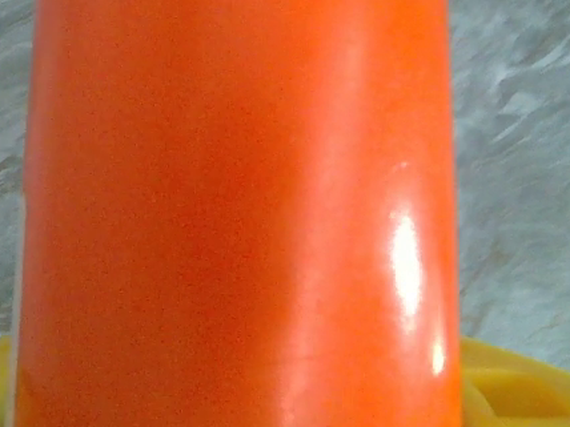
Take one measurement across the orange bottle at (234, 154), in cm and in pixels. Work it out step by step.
Physical size ~ 5.0 cm
Opposite edges: (27, 154), (452, 154)
Size in pixels = 452 - 27 = 425 px
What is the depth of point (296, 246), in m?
0.051
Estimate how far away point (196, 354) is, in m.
0.049
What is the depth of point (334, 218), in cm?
5.2
